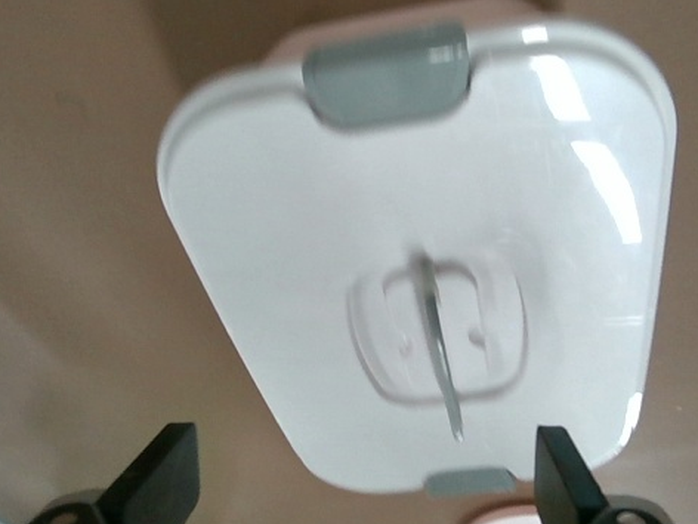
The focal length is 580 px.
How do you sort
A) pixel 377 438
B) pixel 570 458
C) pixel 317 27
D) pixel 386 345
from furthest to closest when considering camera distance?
pixel 377 438, pixel 317 27, pixel 386 345, pixel 570 458

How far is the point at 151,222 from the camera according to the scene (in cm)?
48.3

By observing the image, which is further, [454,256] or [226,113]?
[454,256]

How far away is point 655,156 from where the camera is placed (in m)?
0.235

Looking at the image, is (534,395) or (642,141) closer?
(642,141)

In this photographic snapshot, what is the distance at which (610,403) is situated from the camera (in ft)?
1.148

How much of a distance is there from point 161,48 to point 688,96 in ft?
1.179

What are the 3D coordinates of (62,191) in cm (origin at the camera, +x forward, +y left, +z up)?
(47.0, 22.4, 5.6)

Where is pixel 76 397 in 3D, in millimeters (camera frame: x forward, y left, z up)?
(649, 292, -145)

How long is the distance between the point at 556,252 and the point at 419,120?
0.101 meters

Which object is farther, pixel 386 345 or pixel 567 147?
pixel 386 345

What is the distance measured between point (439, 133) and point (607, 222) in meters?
0.094

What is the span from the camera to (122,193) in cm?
46.6

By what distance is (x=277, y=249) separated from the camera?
11.36 inches

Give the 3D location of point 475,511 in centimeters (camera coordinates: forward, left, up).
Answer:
(76.4, -17.0, -33.3)

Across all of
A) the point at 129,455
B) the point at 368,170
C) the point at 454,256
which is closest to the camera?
the point at 368,170

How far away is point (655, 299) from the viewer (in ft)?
0.968

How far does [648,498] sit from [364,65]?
2.413 feet

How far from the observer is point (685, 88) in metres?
0.368

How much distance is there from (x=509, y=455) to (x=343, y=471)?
119mm

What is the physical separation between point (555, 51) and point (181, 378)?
0.515 meters

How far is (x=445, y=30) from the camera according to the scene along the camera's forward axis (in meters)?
0.216

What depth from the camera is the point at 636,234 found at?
10.41 inches
